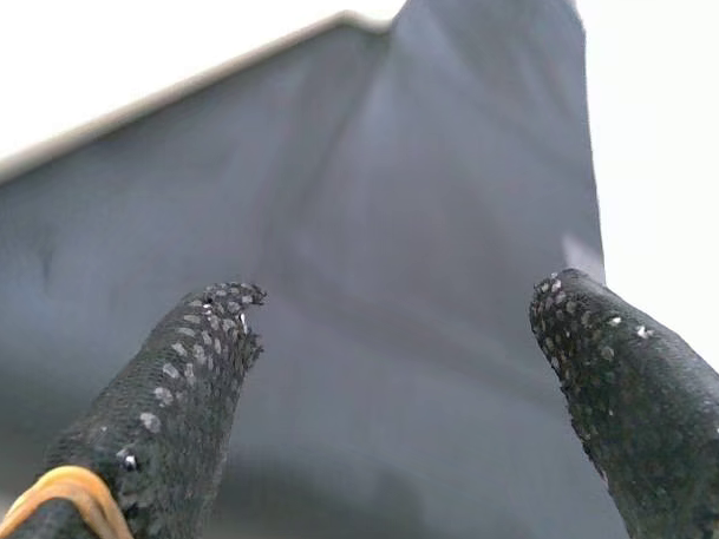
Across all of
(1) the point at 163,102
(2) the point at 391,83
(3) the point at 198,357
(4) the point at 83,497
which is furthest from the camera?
(2) the point at 391,83

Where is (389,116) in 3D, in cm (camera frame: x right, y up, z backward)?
(1.6, 8.5, -26.3)

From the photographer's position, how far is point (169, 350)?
0.225 feet

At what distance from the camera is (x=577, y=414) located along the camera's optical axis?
0.081 m

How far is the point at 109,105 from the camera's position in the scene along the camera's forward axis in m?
0.171

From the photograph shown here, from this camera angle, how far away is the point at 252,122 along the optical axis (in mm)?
209

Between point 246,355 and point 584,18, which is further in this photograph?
point 584,18

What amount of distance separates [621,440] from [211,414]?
6.1 centimetres

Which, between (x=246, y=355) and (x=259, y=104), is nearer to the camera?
(x=246, y=355)

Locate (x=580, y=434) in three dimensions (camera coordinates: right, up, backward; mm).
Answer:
(38, -28, -81)

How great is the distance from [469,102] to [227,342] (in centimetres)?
27.6

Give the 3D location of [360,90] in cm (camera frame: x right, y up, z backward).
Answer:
(0.1, 9.8, -26.0)

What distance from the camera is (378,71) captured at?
27.6 cm

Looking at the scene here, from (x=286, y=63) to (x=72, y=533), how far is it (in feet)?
0.749

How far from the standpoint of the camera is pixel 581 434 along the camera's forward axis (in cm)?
8.1

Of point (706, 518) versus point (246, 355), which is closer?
point (706, 518)

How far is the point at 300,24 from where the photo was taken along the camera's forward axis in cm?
25.5

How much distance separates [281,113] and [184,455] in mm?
185

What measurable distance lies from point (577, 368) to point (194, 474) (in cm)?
6.3

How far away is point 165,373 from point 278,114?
0.581 ft

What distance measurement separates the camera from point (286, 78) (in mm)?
232

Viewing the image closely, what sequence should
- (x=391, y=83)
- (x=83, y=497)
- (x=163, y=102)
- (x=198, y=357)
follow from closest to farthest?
(x=83, y=497) → (x=198, y=357) → (x=163, y=102) → (x=391, y=83)

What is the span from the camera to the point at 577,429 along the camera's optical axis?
82 millimetres
